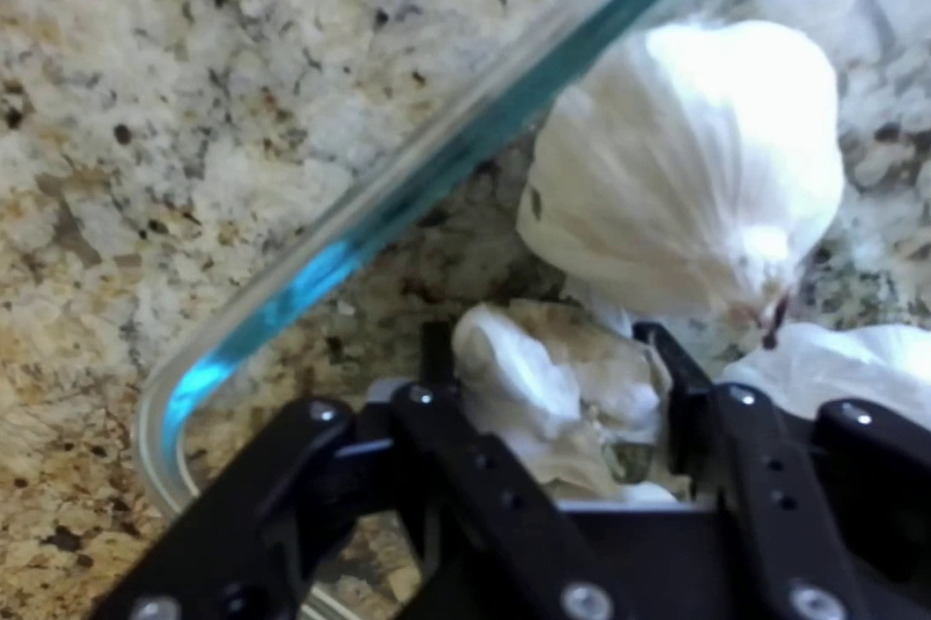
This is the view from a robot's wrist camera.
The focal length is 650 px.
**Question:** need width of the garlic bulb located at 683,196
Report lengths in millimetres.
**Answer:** 56

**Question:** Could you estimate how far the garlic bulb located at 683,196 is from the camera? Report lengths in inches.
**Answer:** 4.4

